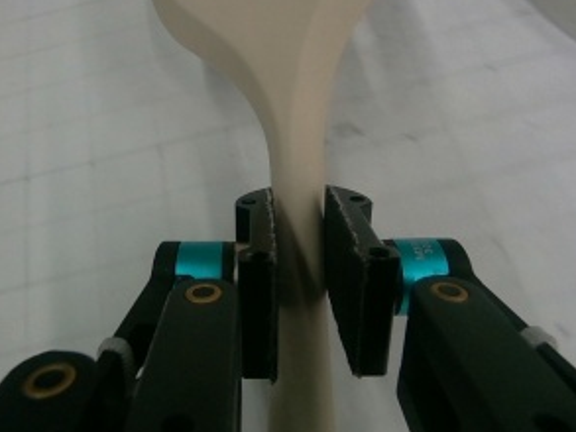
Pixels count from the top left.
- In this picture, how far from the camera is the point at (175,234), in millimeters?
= 132
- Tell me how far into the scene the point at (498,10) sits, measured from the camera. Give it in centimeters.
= 16.2
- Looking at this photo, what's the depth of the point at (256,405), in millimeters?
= 100
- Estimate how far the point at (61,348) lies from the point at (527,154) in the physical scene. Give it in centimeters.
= 15.3
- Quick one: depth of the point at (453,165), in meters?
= 0.138
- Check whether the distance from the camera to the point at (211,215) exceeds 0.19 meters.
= no
